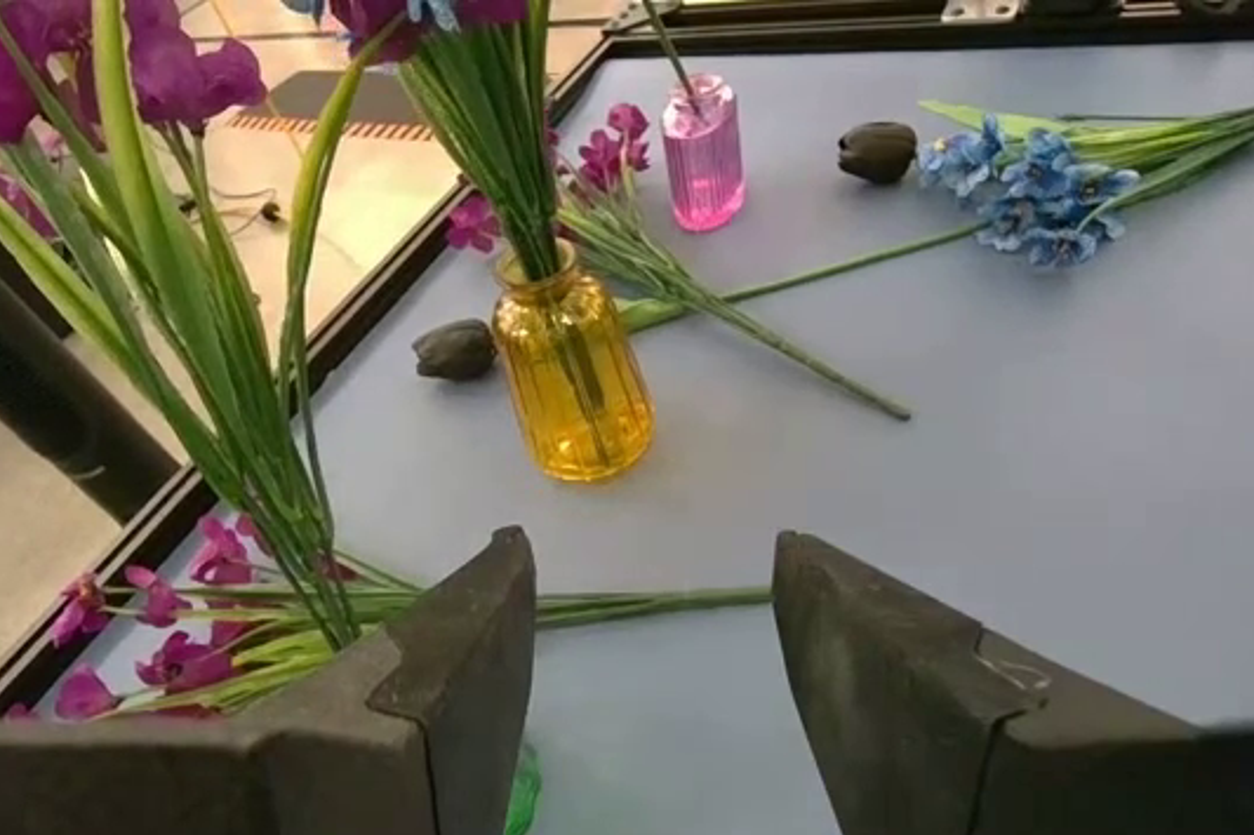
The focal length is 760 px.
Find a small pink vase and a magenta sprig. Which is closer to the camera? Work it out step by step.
Small pink vase: at (699, 151), depth: about 46.1 cm
Magenta sprig: at (161, 659), depth: about 30.4 cm
Depths: 30.4 < 46.1
Closer: magenta sprig
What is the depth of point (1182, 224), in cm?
39.2
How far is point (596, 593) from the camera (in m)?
0.33
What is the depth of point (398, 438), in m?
0.43
